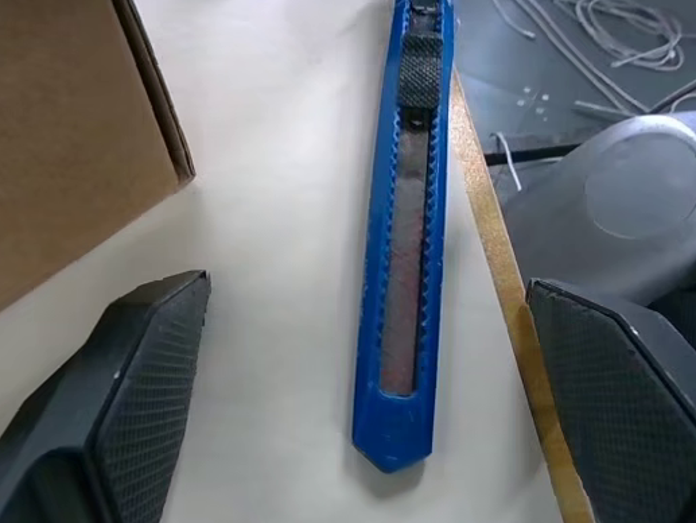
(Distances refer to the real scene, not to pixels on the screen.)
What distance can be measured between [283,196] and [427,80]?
0.045 metres

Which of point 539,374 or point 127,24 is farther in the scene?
point 539,374

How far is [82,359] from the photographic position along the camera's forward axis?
0.066 m

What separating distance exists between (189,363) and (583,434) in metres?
0.063

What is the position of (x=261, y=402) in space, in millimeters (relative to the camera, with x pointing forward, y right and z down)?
(95, -16, 25)

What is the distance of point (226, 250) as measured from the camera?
108 millimetres

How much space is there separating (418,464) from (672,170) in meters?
0.232

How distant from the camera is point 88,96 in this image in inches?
2.97

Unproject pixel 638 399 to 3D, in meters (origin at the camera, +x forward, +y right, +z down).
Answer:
(0.069, 0.037, 0.018)

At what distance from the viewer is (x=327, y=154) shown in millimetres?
121

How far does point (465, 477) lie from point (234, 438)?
0.040m

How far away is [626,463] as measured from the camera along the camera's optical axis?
7.2 centimetres

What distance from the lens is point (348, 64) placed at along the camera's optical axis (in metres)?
0.135

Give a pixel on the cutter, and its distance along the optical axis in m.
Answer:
(401, 204), 0.112 m

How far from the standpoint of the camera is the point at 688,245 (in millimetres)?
253

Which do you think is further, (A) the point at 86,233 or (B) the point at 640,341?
(A) the point at 86,233

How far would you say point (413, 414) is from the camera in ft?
0.301
